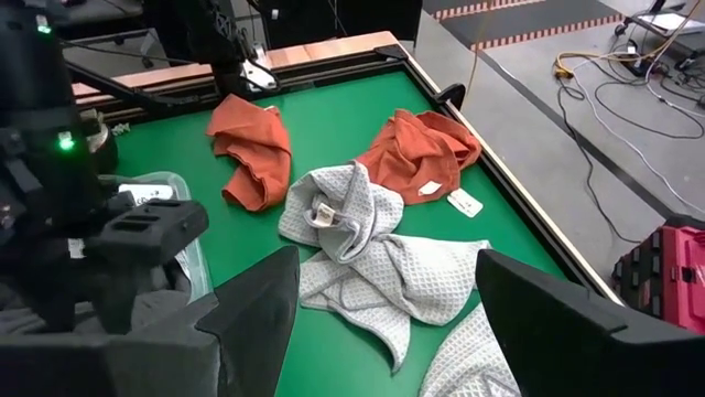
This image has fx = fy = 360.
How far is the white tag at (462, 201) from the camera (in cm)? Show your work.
Physical span ≈ 5.1 cm
Edges: (451, 193), (478, 212)
Apparent span = √((478 - 451)² + (212 - 193)²) = 33 px
Depth = focal length · physical span / apparent span = 360 · 5.1 / 33 = 55.6 cm
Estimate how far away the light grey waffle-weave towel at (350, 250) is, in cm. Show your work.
Physical span ≈ 26.7 cm
Edges: (284, 210), (455, 314)
Apparent span = √((455 - 284)² + (314 - 210)²) = 200 px
Depth = focal length · physical span / apparent span = 360 · 26.7 / 200 = 48.1 cm
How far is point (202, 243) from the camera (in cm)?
51.2
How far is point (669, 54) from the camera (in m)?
2.483
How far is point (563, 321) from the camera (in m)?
0.069
